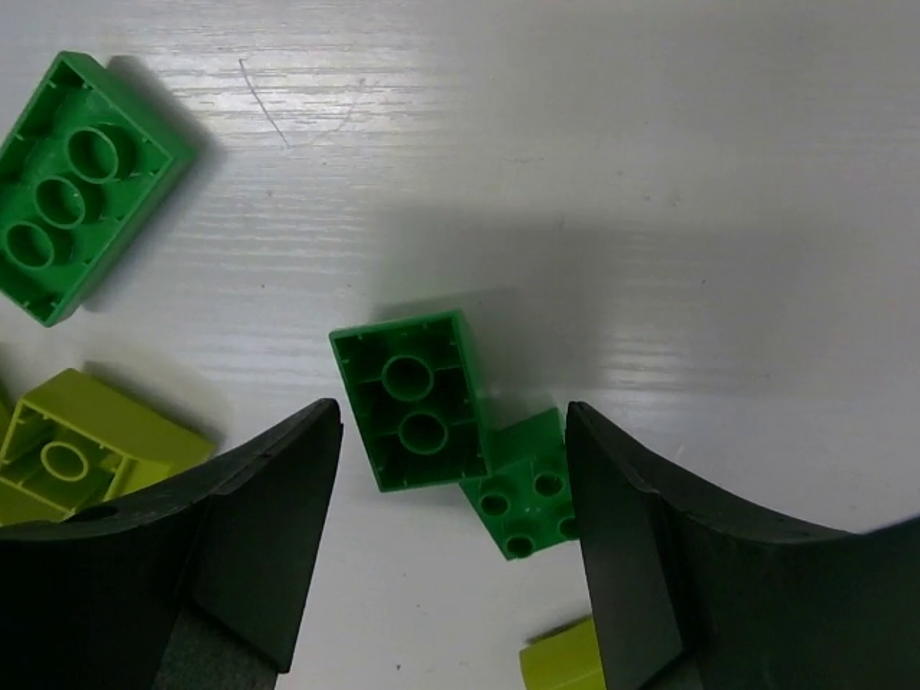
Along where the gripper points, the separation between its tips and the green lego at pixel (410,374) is 0.5 cm.
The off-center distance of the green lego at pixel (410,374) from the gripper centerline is 1.0 cm to the left.
